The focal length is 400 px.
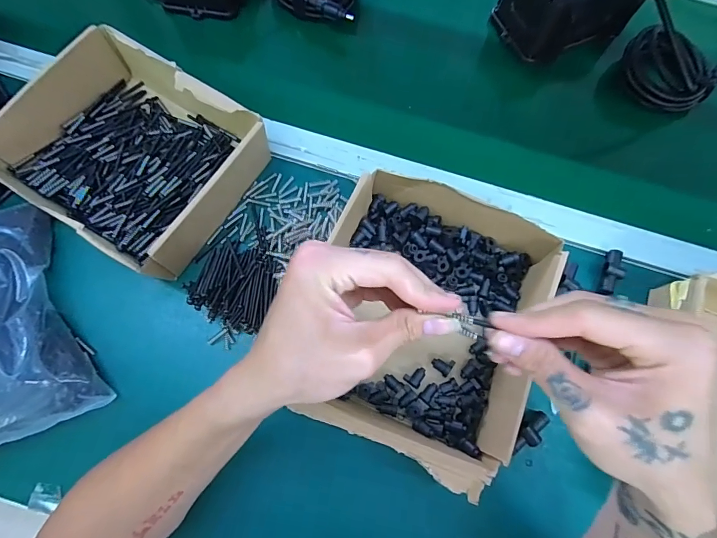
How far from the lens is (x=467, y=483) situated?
12.51 inches

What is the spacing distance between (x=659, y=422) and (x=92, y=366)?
441 millimetres

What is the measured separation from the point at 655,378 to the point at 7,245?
50.7 centimetres

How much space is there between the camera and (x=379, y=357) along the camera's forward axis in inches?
8.22

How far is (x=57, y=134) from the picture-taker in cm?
43.0

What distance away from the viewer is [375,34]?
1.995ft

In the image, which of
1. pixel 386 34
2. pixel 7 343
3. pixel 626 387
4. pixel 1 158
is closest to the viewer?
pixel 626 387

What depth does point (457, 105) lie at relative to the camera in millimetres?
651

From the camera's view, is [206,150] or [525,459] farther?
[206,150]

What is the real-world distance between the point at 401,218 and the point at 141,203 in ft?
0.865

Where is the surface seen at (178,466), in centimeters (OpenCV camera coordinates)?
(-11.2, 12.3, 24.9)

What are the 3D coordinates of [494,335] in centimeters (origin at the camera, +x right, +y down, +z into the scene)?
(7.2, 3.5, 21.2)

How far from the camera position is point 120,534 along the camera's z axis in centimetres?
26.8

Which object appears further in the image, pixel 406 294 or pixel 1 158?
pixel 1 158

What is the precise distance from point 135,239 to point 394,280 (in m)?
0.296

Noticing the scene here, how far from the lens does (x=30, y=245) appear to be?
1.277 feet

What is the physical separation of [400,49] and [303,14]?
0.170m

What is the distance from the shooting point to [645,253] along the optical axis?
0.426 m

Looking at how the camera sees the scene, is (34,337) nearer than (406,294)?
No

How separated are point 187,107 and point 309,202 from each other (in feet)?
0.610

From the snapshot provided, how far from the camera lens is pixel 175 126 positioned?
1.475 ft

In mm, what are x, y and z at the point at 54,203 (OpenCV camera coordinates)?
(-307, -66, 403)

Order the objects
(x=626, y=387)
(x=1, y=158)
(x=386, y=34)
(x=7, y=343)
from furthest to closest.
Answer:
(x=386, y=34) > (x=1, y=158) > (x=7, y=343) > (x=626, y=387)
